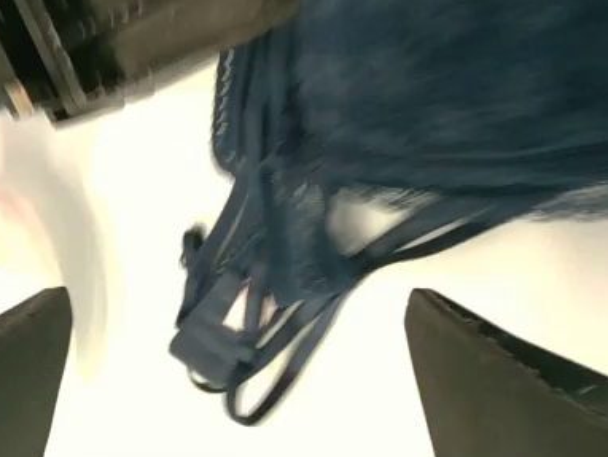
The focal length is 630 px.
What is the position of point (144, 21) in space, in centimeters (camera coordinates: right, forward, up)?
(-5.7, 21.4, 7.4)

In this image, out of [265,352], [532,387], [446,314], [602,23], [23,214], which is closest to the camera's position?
[532,387]

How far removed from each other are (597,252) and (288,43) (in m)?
0.12

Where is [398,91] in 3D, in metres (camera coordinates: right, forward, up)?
(0.028, 0.194, 0.042)

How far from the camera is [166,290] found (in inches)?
12.56

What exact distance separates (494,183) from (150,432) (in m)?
0.24

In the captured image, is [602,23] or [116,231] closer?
[602,23]

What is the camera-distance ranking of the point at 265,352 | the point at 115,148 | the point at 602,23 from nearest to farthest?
the point at 602,23 < the point at 265,352 < the point at 115,148

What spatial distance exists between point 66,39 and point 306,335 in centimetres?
15.4

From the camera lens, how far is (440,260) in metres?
0.24

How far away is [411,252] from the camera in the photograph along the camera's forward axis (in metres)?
0.24

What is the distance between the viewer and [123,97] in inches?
8.83

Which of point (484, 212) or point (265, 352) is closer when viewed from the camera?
point (484, 212)

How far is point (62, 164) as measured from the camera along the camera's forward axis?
350 mm

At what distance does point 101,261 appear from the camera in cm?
34.5

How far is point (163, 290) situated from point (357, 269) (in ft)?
0.39

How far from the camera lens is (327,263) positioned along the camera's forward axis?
0.25 metres

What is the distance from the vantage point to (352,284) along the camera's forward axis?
25.6 cm

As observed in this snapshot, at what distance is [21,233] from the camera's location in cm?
38.5

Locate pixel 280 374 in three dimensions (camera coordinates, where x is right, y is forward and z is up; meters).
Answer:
(-0.012, 0.286, -0.066)

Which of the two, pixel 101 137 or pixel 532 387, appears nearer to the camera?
pixel 532 387
